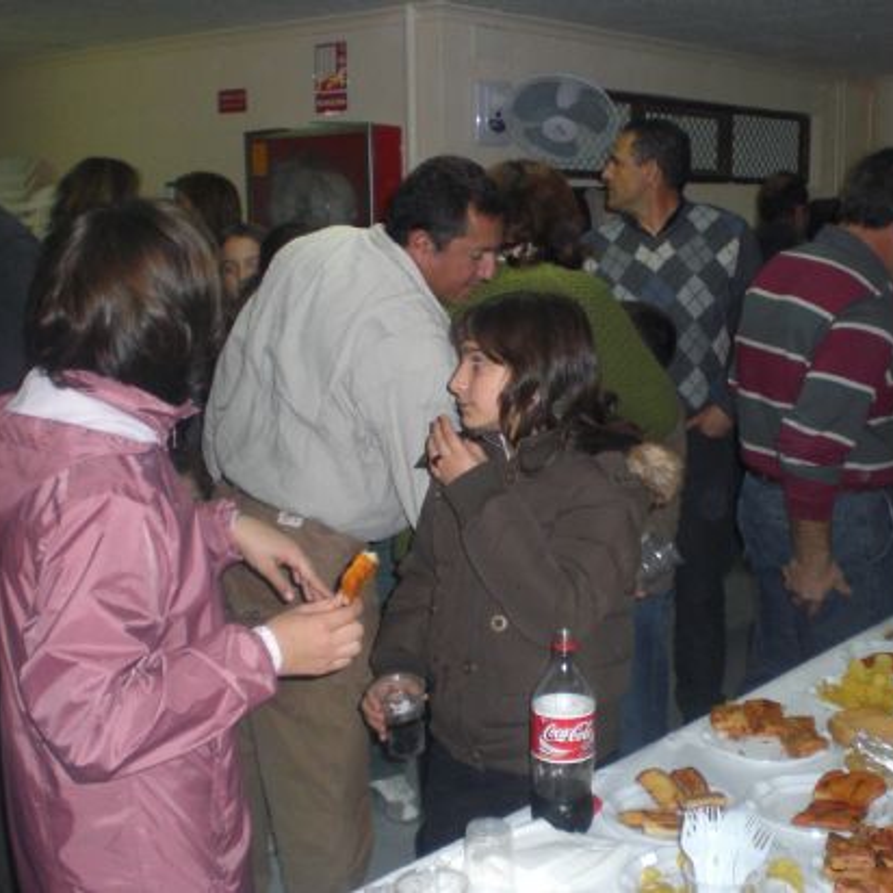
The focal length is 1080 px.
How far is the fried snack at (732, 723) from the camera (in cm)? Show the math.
Opposite edges: (710, 722), (749, 722)
Physical size ~ 6.0 cm
Size in the image = 749 - 710 = 39 px
Distance from the camera = focal length * physical size / size in the image = 1080 * 6.0 / 39 = 166.2 cm
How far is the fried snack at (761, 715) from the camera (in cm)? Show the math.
Opposite edges: (744, 713), (784, 713)
Physical size ~ 6.1 cm
Size in the image = 784 - 744 = 40 px
Distance from the camera = focal length * physical size / size in the image = 1080 * 6.1 / 40 = 164.7 cm
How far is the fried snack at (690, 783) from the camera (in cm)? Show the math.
Opposite edges: (682, 767), (699, 799)
Physical size ~ 4.8 cm
Size in the image = sqrt((699 - 682)**2 + (799 - 767)**2) = 36 px
Distance from the camera = focal length * physical size / size in the image = 1080 * 4.8 / 36 = 144.0 cm
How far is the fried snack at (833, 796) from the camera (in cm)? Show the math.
Opposite edges: (792, 822), (885, 781)
Physical size ~ 13.4 cm
Size in the image = sqrt((885 - 792)**2 + (822 - 781)**2) = 102 px
Distance from the camera = focal length * physical size / size in the image = 1080 * 13.4 / 102 = 141.9 cm
